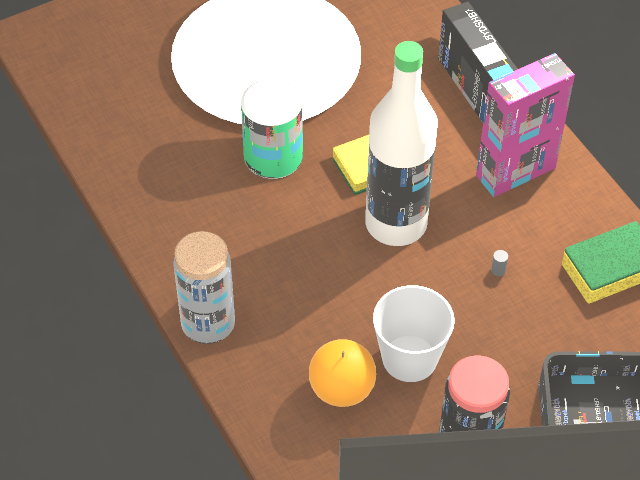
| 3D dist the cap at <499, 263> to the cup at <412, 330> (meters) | 0.14 |
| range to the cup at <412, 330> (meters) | 1.76 |
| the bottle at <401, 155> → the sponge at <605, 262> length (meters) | 0.28 |
